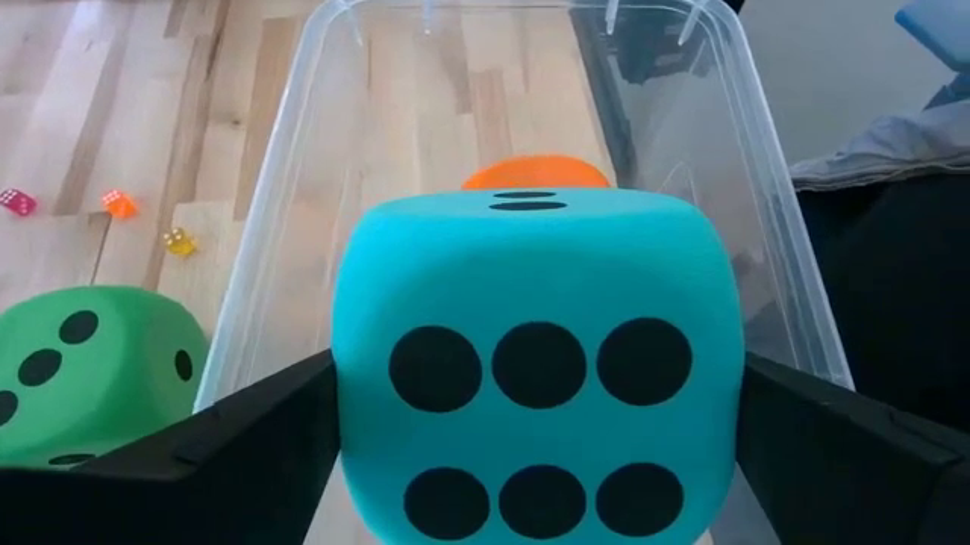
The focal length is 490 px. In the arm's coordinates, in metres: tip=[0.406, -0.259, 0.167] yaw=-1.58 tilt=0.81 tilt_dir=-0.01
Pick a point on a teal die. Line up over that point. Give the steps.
Teal die: at (540, 345)
Going straight down, the gripper lands at: (534, 361)
Error right in the image ≈ -0.001 m
Error up in the image ≈ -0.004 m
Image right, in the arm's axes = (cos(yaw), sin(yaw)) = (cos(-1.58), sin(-1.58)) = (-0.009, -1.000)
Image up, in the arm's axes = (-sin(yaw), cos(yaw)) = (1.000, -0.009)
Move = error right × image right + error up × image up = -0.001 × (-0.009, -1.000) + (-0.004) × (1.000, -0.009) = (-0.004, 0.001) m
Goal = tip + move = (0.406, -0.259) + (-0.004, 0.001) = (0.402, -0.258) m
Length of the move = √((-0.004)² + 0.001²) = 0.004 m
Lined up before the move (within 0.02 m)? 0.004 < 0.02, so yes
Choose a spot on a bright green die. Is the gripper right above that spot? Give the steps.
Bright green die: at (102, 342)
Going straight down, the gripper lands at: (534, 361)
Error right in the image ≈ -0.187 m
Error up in the image ≈ 0.041 m
Image right, in the arm's axes = (cos(yaw), sin(yaw)) = (cos(-1.58), sin(-1.58)) = (-0.009, -1.000)
Image up, in the arm's axes = (-sin(yaw), cos(yaw)) = (1.000, -0.009)
Move = error right × image right + error up × image up = -0.187 × (-0.009, -1.000) + 0.041 × (1.000, -0.009) = (0.043, 0.187) m
Goal = tip + move = (0.406, -0.259) + (0.043, 0.187) = (0.449, -0.072) m
Length of the move = √(0.043² + 0.187²) = 0.192 m
Lined up (within 0.02 m)? 0.192 ≥ 0.02, so no
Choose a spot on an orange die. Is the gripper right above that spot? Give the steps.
Orange die: at (115, 202)
Going straight down, the gripper lands at: (534, 361)
Error right in the image ≈ -0.272 m
Error up in the image ≈ 0.169 m
Image right, in the arm's axes = (cos(yaw), sin(yaw)) = (cos(-1.58), sin(-1.58)) = (-0.009, -1.000)
Image up, in the arm's axes = (-sin(yaw), cos(yaw)) = (1.000, -0.009)
Move = error right × image right + error up × image up = -0.272 × (-0.009, -1.000) + 0.169 × (1.000, -0.009) = (0.171, 0.270) m
Goal = tip + move = (0.406, -0.259) + (0.171, 0.270) = (0.577, 0.011) m
Length of the move = √(0.171² + 0.270²) = 0.320 m
Lined up (within 0.02 m)? 0.320 ≥ 0.02, so no
